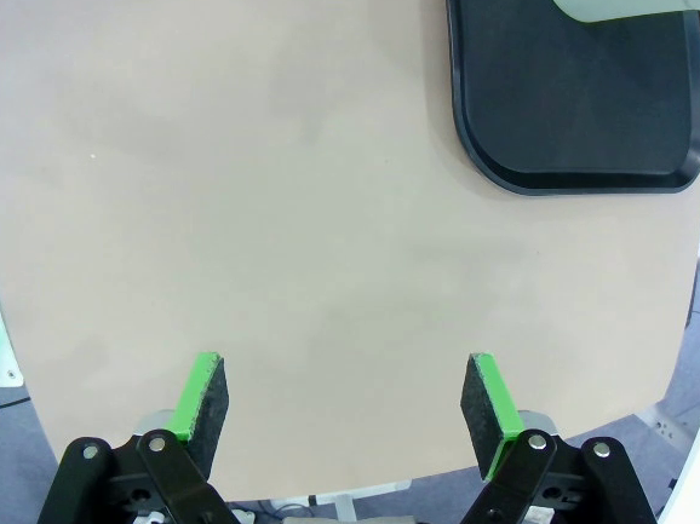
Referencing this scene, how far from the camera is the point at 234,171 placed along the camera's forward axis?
0.844 ft

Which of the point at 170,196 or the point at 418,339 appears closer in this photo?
the point at 170,196

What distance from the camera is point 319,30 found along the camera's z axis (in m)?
0.242

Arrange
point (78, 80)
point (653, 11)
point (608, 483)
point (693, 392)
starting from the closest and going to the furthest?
1. point (608, 483)
2. point (653, 11)
3. point (78, 80)
4. point (693, 392)

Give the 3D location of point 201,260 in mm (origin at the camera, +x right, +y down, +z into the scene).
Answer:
(-94, -1, 269)

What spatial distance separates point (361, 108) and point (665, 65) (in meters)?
0.269

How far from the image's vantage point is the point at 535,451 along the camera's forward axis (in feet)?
0.273

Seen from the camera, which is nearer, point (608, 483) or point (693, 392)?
point (608, 483)

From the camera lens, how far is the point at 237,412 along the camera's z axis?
303 mm

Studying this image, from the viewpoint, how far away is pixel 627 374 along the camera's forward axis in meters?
0.358

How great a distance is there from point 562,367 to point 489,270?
0.407ft

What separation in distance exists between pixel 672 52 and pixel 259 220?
369 millimetres

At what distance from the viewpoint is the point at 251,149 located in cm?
25.6

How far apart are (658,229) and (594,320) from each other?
10.2 centimetres

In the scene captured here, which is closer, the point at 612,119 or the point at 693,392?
the point at 612,119

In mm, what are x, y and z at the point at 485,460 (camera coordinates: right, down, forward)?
(36, 52, 104)

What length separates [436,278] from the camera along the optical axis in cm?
29.8

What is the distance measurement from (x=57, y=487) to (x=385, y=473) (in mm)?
321

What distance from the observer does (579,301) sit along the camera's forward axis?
1.063 feet

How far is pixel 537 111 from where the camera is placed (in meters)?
0.269

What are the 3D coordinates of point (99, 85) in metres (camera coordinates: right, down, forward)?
(-0.156, -0.111, 0.228)

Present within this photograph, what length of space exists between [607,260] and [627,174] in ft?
0.238

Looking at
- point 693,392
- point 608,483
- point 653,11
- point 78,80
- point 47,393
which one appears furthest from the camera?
point 693,392
